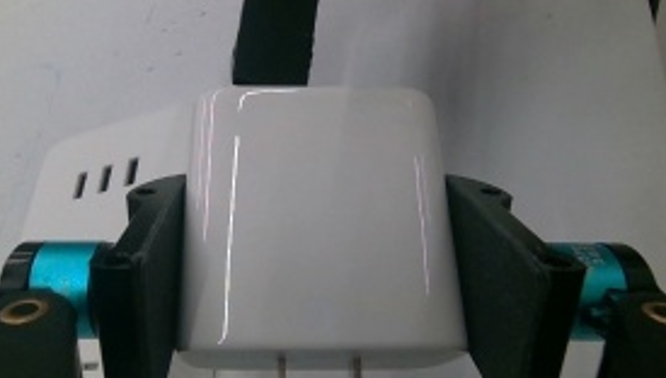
i need the depth for the point at <621, 178>
Give it in centimetres. -> It's roughly 16.6 cm from the lens.
Measure how far the point at <66, 236> and the point at <153, 124> are from each other. Give it in centimetres. -> They're about 5.8 cm apart.
How much distance separates the camera from the point at <502, 1>? Give it in centimetres. -> Close to 21.6 cm.
